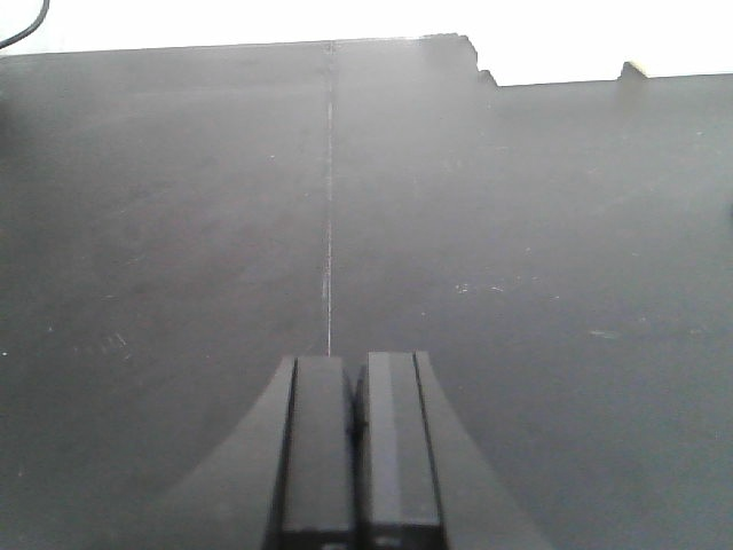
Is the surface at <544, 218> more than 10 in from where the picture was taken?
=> yes
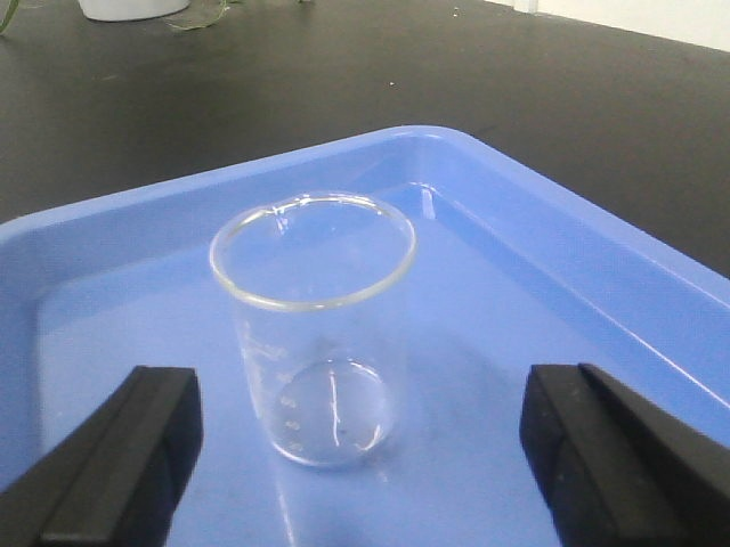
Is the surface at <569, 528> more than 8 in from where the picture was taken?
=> no
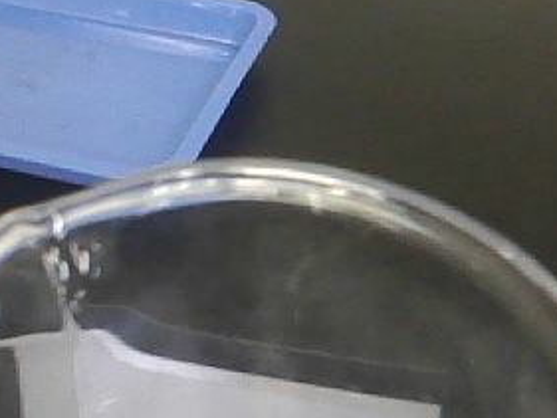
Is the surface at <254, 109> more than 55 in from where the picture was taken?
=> no
